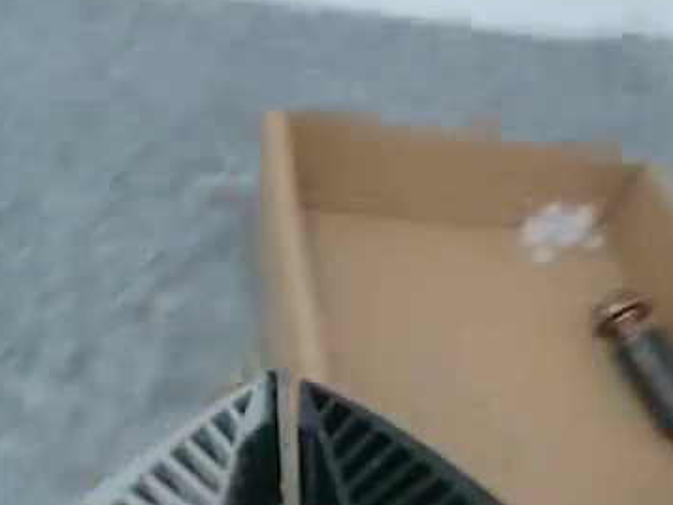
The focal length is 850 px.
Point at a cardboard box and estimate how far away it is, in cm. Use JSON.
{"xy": [408, 300], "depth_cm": 29.9}
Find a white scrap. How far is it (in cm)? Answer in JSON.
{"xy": [558, 227], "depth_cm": 33.2}
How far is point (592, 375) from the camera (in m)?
0.296
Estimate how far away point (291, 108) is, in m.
0.369
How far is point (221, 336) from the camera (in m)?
0.272
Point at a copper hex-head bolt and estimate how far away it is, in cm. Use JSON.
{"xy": [658, 372], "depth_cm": 28.6}
